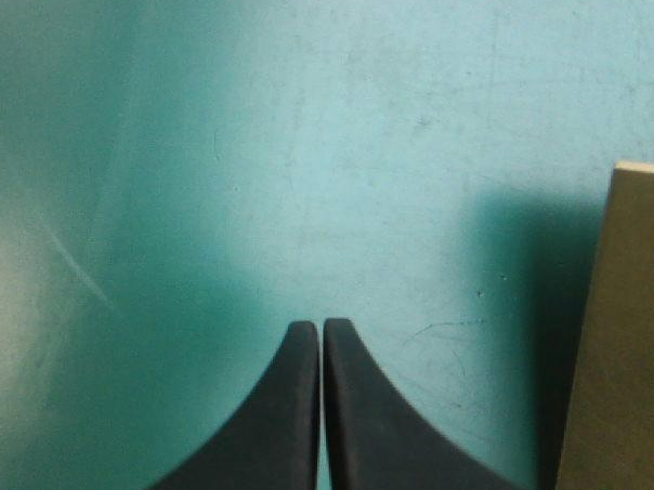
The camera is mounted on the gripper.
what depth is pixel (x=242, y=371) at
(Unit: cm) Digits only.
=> 22.4
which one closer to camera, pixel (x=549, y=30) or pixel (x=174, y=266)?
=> pixel (x=174, y=266)
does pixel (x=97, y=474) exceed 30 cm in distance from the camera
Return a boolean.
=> False
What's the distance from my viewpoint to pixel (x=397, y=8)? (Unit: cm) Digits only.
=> 24.4
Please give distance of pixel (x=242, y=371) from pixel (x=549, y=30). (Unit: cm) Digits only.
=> 21.8
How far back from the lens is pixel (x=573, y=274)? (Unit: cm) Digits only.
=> 26.4
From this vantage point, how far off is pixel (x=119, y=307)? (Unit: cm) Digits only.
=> 21.3
